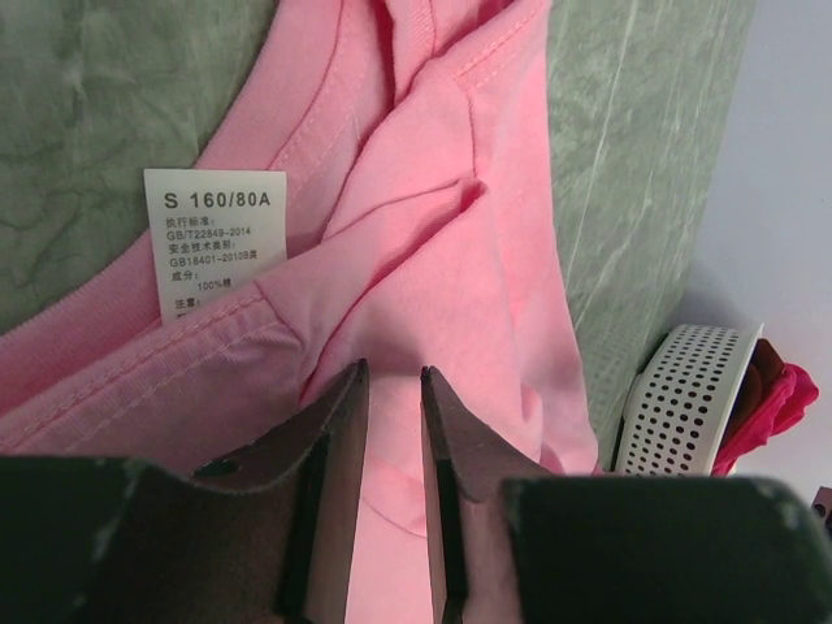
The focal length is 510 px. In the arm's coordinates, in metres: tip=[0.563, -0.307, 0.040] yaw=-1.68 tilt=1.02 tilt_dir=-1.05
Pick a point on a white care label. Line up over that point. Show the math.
White care label: at (217, 221)
Where the gripper would land: (380, 370)
Gap right in the picture ≈ -0.043 m
Gap up in the picture ≈ 0.050 m
Picture right, in the arm's axes = (cos(yaw), sin(yaw)) = (cos(-1.68), sin(-1.68)) = (-0.109, -0.994)
Picture up, in the arm's axes = (-sin(yaw), cos(yaw)) = (0.994, -0.109)
Move = gap right · picture right + gap up · picture up = -0.043 · (-0.109, -0.994) + 0.050 · (0.994, -0.109) = (0.054, 0.037) m
New position = tip + move = (0.563, -0.307) + (0.054, 0.037) = (0.617, -0.270) m
Length of the move = √(0.054² + 0.037²) = 0.065 m
Lined up to begin with (within 0.02 m)? 0.065 ≥ 0.02, so no
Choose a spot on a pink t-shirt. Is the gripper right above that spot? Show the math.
Pink t-shirt: at (397, 109)
Where the gripper would land: (380, 370)
Gap right in the picture ≈ 0.006 m
Gap up in the picture ≈ 0.073 m
Picture right, in the arm's axes = (cos(yaw), sin(yaw)) = (cos(-1.68), sin(-1.68)) = (-0.109, -0.994)
Picture up, in the arm's axes = (-sin(yaw), cos(yaw)) = (0.994, -0.109)
Move = gap right · picture right + gap up · picture up = 0.006 · (-0.109, -0.994) + 0.073 · (0.994, -0.109) = (0.072, -0.014) m
New position = tip + move = (0.563, -0.307) + (0.072, -0.014) = (0.635, -0.321) m
Length of the move = √(0.072² + (-0.014)²) = 0.073 m
Lined up (within 0.02 m)? 0.073 ≥ 0.02, so no
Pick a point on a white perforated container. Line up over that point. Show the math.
White perforated container: at (680, 402)
Where the gripper would land: (380, 370)
Gap right in the picture ≈ 0.376 m
Gap up in the picture ≈ -0.167 m
Picture right, in the arm's axes = (cos(yaw), sin(yaw)) = (cos(-1.68), sin(-1.68)) = (-0.109, -0.994)
Picture up, in the arm's axes = (-sin(yaw), cos(yaw)) = (0.994, -0.109)
Move = gap right · picture right + gap up · picture up = 0.376 · (-0.109, -0.994) + (-0.167) · (0.994, -0.109) = (-0.207, -0.356) m
New position = tip + move = (0.563, -0.307) + (-0.207, -0.356) = (0.356, -0.663) m
Length of the move = √((-0.207)² + (-0.356)²) = 0.412 m
Lined up to begin with (within 0.02 m)? 0.412 ≥ 0.02, so no
